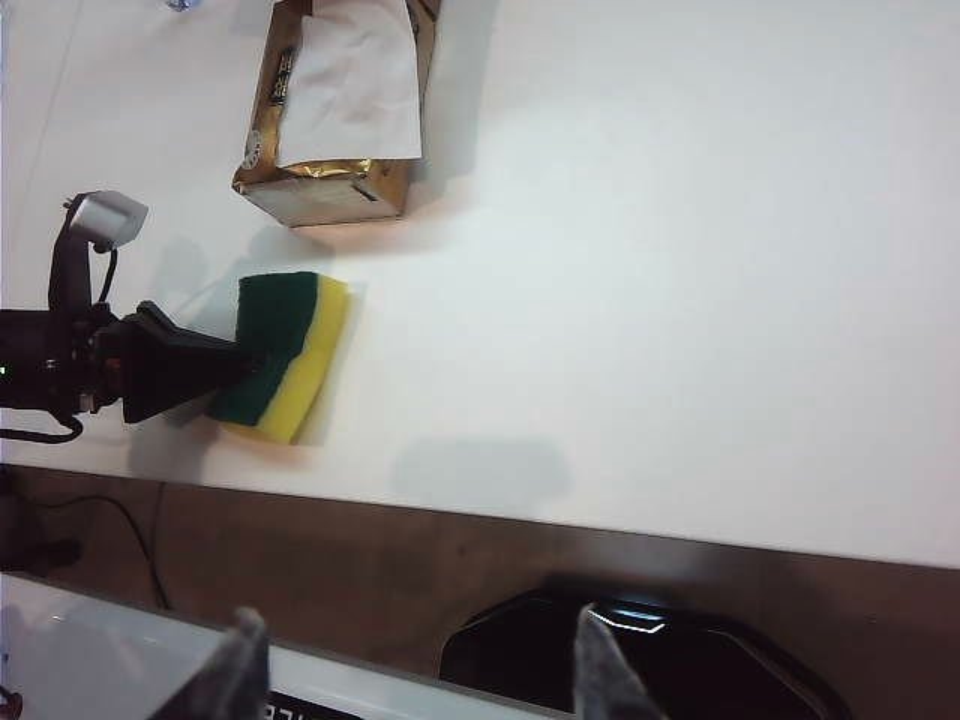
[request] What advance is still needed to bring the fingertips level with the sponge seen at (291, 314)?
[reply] 30.3 centimeters
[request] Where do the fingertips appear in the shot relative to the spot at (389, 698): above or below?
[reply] above
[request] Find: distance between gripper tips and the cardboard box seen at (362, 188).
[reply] 33.8 centimeters
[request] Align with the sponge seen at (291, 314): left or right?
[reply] left
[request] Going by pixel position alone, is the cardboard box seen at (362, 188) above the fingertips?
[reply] yes
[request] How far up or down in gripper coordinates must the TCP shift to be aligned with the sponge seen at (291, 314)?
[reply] 11.3 centimeters down
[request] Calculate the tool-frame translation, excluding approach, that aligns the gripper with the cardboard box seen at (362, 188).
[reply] 7.2 centimeters to the left; 4.2 centimeters down
